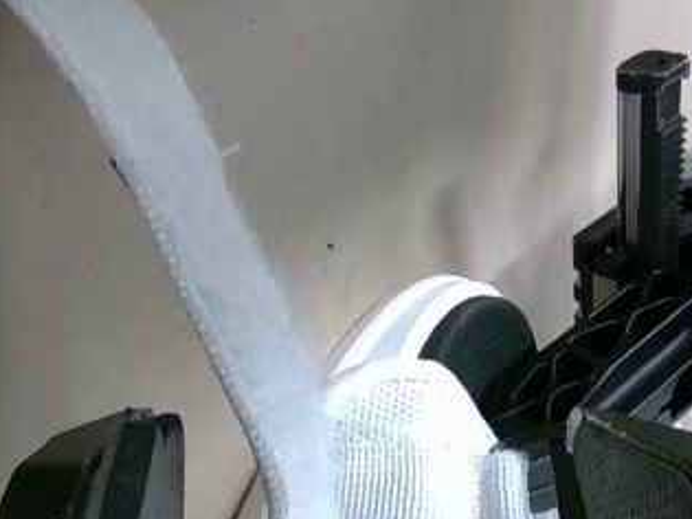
depth of point (400, 289) = 195 millimeters
point (378, 82) camera depth = 185 millimeters
point (62, 221) depth estimate = 110 millimeters
Euclidean point (73, 260)–point (578, 361) = 114 millimeters
